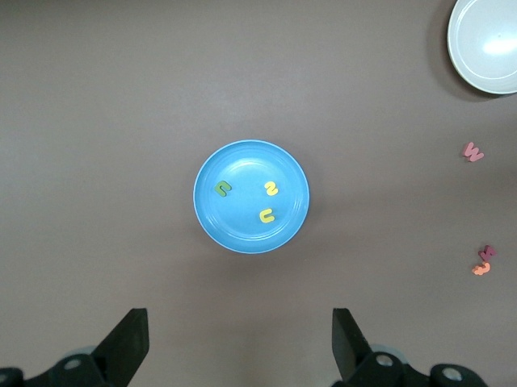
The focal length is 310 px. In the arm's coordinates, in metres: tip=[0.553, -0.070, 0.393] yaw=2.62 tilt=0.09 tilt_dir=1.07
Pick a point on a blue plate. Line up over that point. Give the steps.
Blue plate: at (250, 187)
Spot straight below the gripper: (254, 192)
Offset right in the image: about -0.006 m
Offset up in the image: about 0.009 m
Image right, in the arm's axes = (cos(yaw), sin(yaw)) = (cos(2.62), sin(2.62)) = (-0.867, 0.498)
Image up, in the arm's axes = (-sin(yaw), cos(yaw)) = (-0.498, -0.867)
Move = offset right * image right + offset up * image up = -0.006 * (-0.867, 0.498) + 0.009 * (-0.498, -0.867) = (0.001, -0.011) m
Target = tip + move = (0.553, -0.070) + (0.001, -0.011) = (0.554, -0.081) m
Distance to move = sqrt(0.001^2 + (-0.011)^2) = 0.011 m
Lined up before the move (within 0.02 m)? 0.011 < 0.02, so yes
